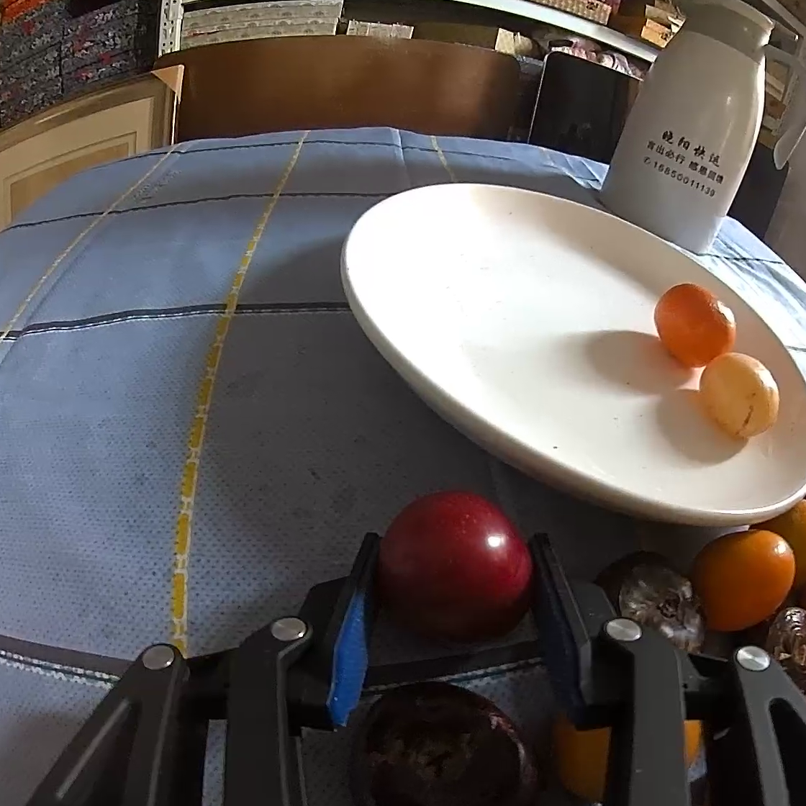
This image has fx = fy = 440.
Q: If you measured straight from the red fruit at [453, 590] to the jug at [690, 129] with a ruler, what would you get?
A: 44.2 centimetres
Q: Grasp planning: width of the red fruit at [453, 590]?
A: 3.7 centimetres
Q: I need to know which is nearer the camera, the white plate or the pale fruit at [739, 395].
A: the pale fruit
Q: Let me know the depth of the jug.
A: 29.7 centimetres
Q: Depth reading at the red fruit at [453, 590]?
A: 9.5 centimetres
